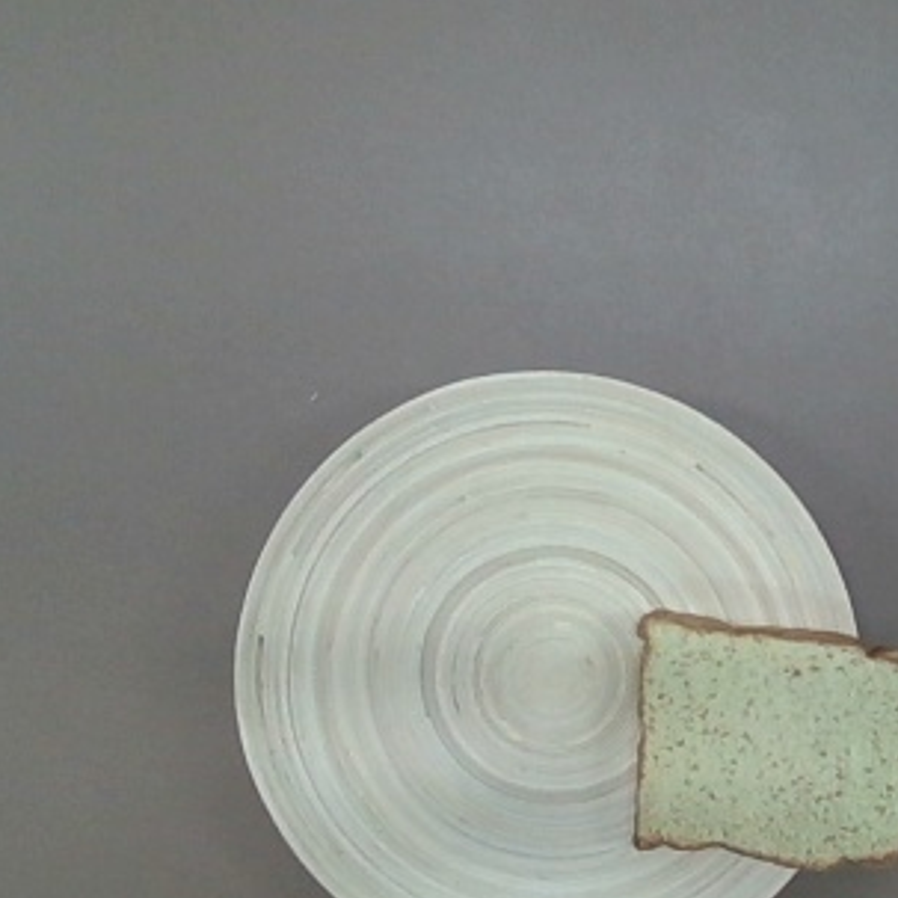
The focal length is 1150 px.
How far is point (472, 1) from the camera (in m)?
0.529
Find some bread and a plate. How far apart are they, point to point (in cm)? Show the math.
Bread: pixel (789, 742), depth: about 52.7 cm
Plate: pixel (460, 573), depth: about 56.5 cm
Gap in the image plane: about 17.4 cm
Depth gap = 56.5 - 52.7 = 3.8 cm
Total distance = sqrt(gap in the image plane^2 + depth gap^2) = sqrt(17.4^2 + 3.8^2) = 17.8 cm
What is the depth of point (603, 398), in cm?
52.5
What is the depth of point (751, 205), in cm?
53.7
